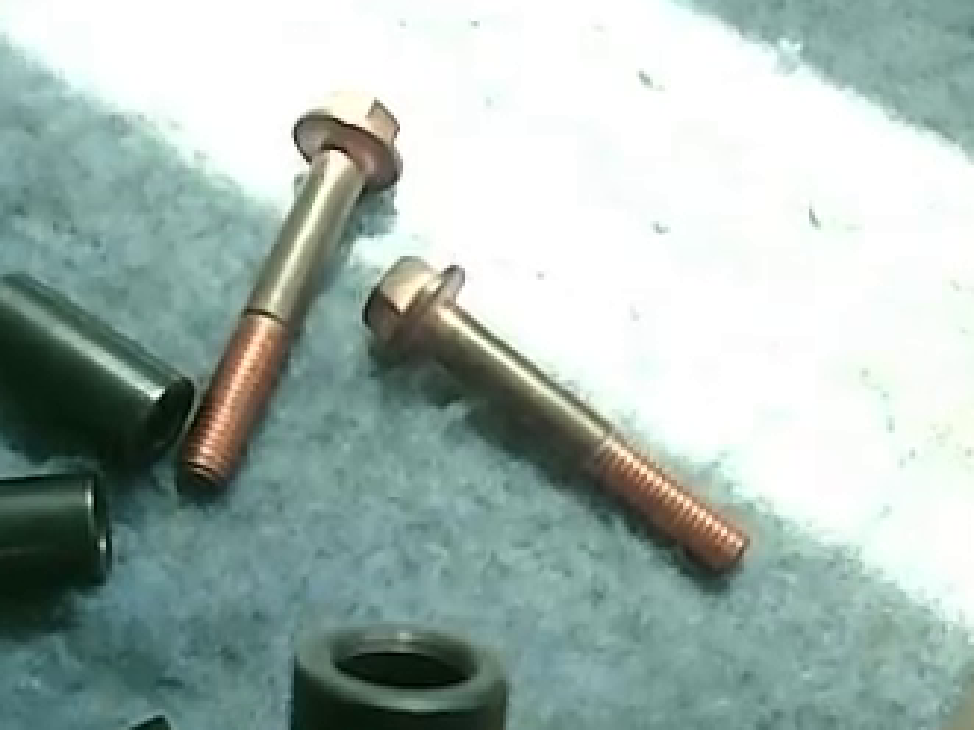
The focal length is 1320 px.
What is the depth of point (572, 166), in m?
0.250
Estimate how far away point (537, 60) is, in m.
0.259
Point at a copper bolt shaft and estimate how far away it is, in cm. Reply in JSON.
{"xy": [413, 316], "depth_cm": 21.7}
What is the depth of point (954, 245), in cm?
25.3
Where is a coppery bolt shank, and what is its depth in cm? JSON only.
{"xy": [348, 133], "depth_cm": 22.9}
